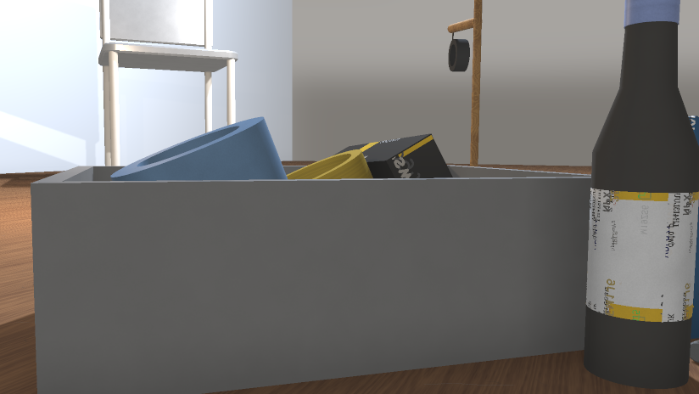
Query: Range to the bottle at (644, 211)?
Result: Estimated at 35.7 centimeters.
Query: Point (167, 3): how much farther than point (310, 329)?
Result: 200.8 centimeters, approximately.
Query: Which is closer to the camera if you compare point (653, 310) and point (537, 297)?
Result: Point (653, 310), by the look of it.
Query: How much distance separates the camera from point (679, 196)?
Result: Roughly 35.4 centimeters.
